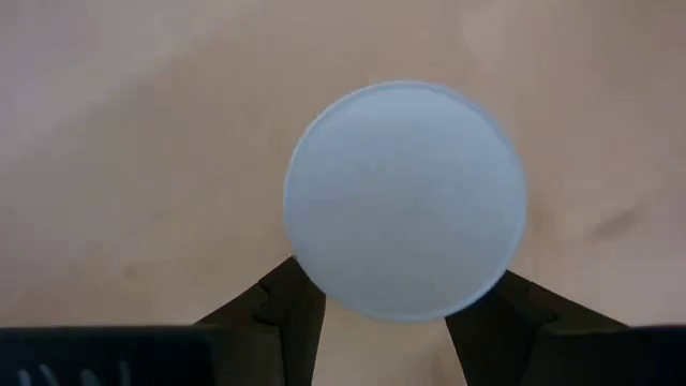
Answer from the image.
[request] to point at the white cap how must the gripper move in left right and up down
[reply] Right: 0.1 cm, then up: 3.4 cm
